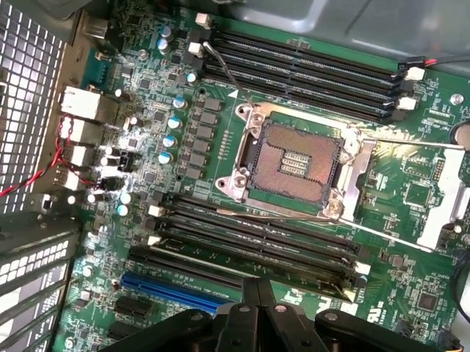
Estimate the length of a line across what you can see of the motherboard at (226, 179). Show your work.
Real size ~ 25.5 cm
Edges: (59, 175), (465, 185)
Size in pixels = sqrt((465 - 59)**2 + (185 - 175)**2) = 406 px
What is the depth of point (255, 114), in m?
0.206
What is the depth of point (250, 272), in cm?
20.0
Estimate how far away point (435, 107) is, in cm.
20.6
